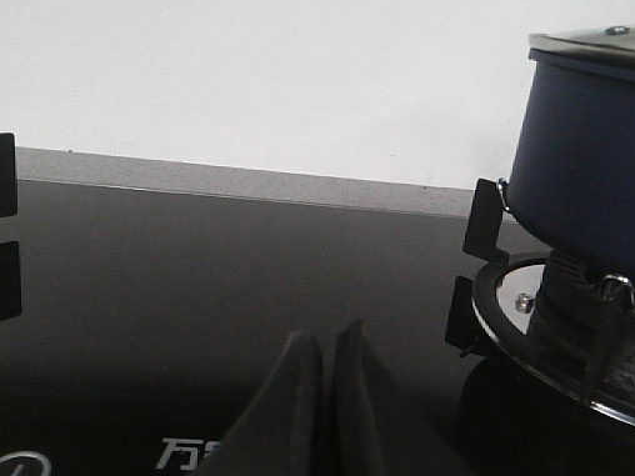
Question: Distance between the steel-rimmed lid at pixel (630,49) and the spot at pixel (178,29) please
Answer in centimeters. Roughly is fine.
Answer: 37 cm

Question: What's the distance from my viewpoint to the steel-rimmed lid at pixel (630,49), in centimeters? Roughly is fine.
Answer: I'd estimate 24 cm.

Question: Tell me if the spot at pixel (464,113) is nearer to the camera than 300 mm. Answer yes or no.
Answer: No

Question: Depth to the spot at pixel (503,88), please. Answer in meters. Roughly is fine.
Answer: I'd say 0.54 m.

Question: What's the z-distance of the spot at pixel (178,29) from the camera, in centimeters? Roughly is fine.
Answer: 51 cm, roughly.

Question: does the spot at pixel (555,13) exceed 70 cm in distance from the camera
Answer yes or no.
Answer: No

